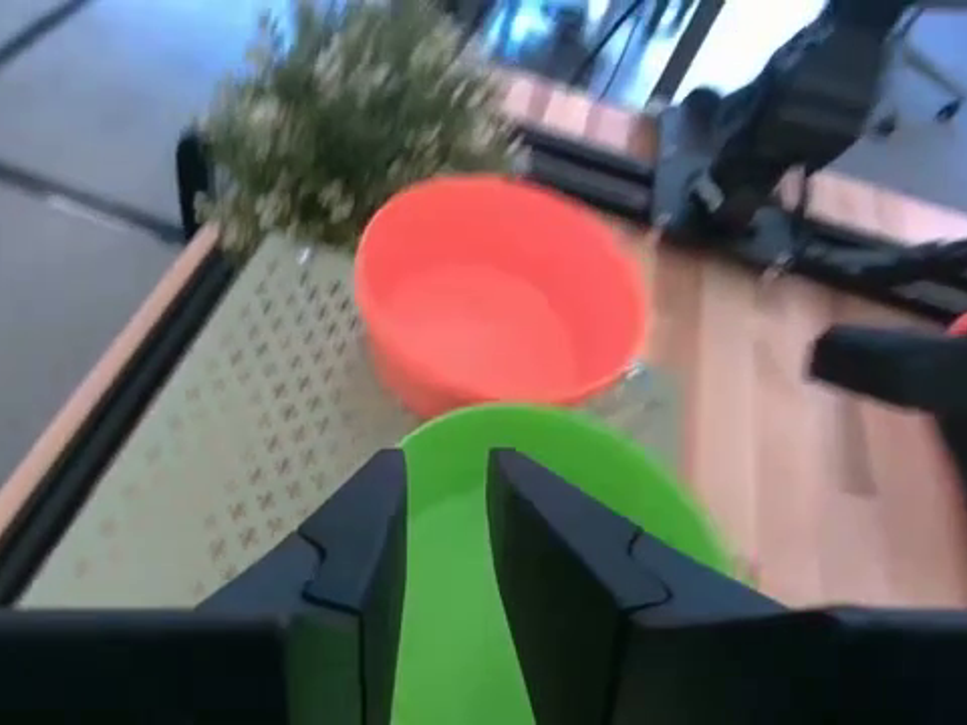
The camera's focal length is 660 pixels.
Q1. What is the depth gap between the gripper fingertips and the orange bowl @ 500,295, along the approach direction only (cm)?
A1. 20.2 cm

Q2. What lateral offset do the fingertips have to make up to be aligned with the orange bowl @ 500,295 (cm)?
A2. 4.0 cm to the right

